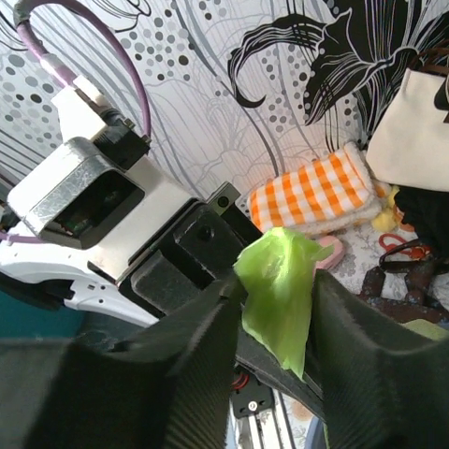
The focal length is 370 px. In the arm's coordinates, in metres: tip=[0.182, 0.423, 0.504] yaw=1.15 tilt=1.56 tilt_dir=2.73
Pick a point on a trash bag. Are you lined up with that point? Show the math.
Trash bag: pixel (273, 268)
Going straight down, the gripper lands at: (276, 274)
Offset right in the image ~ 0.003 m
Offset up in the image ~ -0.004 m
Image right, in the arm's axes = (cos(yaw), sin(yaw)) = (cos(1.15), sin(1.15)) = (0.408, 0.913)
Image up, in the arm's axes = (-sin(yaw), cos(yaw)) = (-0.913, 0.408)
Move = offset right * image right + offset up * image up = 0.003 * (0.408, 0.913) + (-0.004) * (-0.913, 0.408) = (0.005, 0.001) m
New position = tip + move = (0.182, 0.423) + (0.005, 0.001) = (0.187, 0.424) m
Length of the move = sqrt(0.005**2 + 0.001**2) = 0.005 m
Lined up (within 0.02 m)? 0.005 < 0.02, so yes
